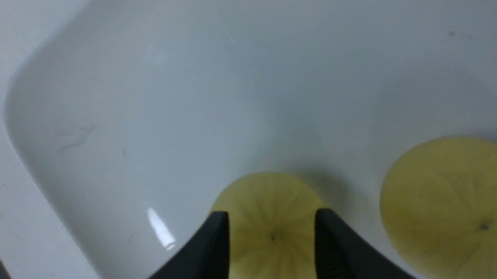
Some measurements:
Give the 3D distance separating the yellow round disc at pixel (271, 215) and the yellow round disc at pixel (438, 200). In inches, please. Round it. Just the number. 2
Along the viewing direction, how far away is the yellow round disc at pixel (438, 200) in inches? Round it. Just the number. 5
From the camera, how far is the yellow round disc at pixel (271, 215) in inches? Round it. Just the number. 5
